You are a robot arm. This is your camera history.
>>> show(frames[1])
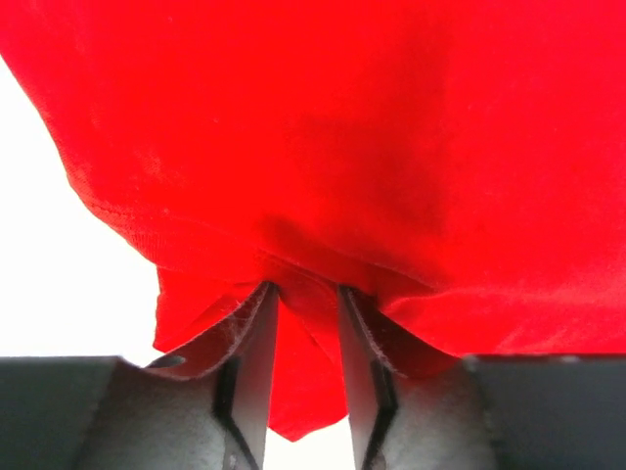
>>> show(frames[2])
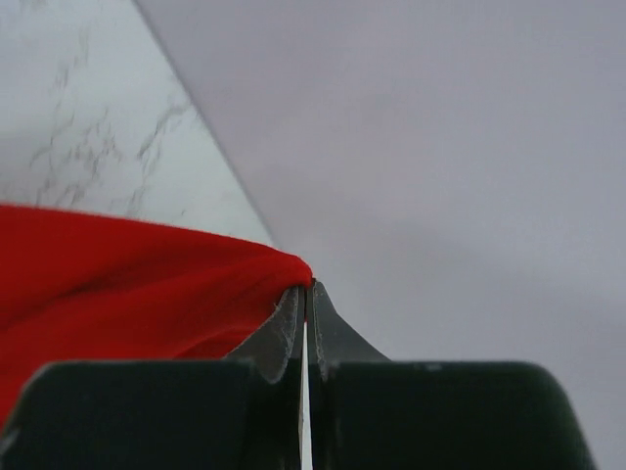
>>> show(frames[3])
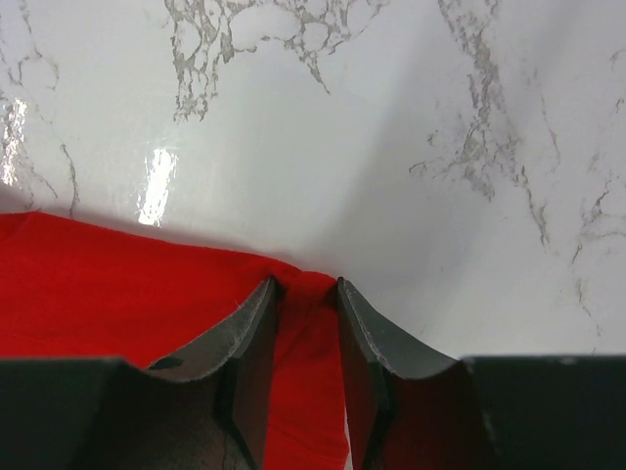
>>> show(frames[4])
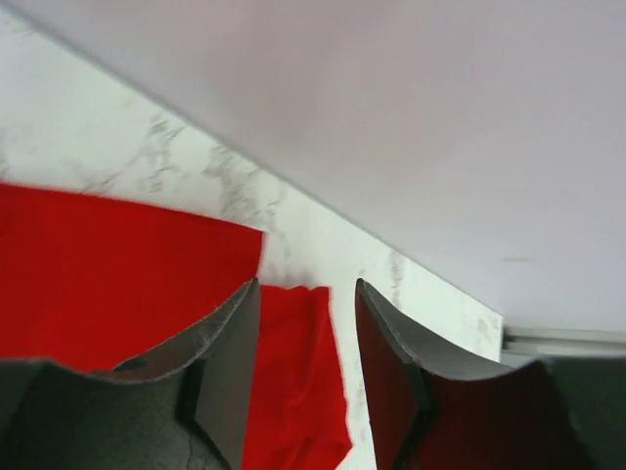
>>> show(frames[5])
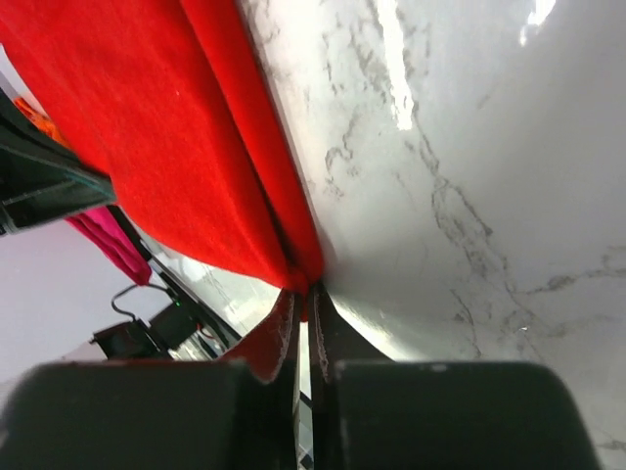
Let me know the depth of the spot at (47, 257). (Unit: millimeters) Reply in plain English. 728 mm, roughly.
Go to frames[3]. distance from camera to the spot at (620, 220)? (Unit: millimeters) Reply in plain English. Around 142 mm.
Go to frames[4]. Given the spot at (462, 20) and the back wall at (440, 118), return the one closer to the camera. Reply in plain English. The spot at (462, 20), I think.
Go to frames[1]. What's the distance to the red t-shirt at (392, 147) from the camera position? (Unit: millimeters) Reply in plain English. Around 111 mm.
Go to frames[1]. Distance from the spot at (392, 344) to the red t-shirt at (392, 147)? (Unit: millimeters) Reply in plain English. About 57 mm apart.
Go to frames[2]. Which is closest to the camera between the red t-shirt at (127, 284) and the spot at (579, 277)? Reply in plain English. the red t-shirt at (127, 284)
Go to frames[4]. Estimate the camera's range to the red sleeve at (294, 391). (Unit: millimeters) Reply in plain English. Roughly 229 mm from the viewpoint.
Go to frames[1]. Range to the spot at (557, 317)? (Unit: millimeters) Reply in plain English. Estimated at 154 mm.
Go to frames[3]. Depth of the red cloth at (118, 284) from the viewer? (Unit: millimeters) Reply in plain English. It's 149 mm away.
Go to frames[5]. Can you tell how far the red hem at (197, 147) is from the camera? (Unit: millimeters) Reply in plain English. Somewhere near 122 mm.
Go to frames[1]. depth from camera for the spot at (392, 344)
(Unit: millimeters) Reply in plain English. Looks like 85 mm.
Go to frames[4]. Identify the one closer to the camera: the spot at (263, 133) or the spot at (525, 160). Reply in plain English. the spot at (525, 160)
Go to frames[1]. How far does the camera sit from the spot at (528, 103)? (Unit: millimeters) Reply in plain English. Roughly 105 mm.
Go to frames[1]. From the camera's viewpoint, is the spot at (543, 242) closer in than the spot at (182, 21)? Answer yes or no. No
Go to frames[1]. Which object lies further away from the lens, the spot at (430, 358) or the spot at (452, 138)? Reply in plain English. The spot at (452, 138) is the farther one.
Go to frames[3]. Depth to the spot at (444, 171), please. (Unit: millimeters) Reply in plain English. 141 mm or so.
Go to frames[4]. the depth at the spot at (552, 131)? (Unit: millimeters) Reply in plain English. Depth: 160 mm.
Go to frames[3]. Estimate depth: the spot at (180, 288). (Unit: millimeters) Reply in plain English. It's 150 mm away.
